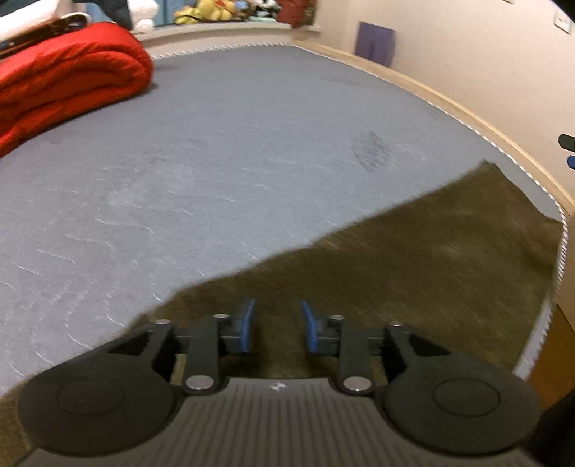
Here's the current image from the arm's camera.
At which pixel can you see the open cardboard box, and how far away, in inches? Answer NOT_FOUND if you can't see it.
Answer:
NOT_FOUND
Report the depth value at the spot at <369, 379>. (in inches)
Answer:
2.4 inches
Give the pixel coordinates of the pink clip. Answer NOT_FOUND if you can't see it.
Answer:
NOT_FOUND
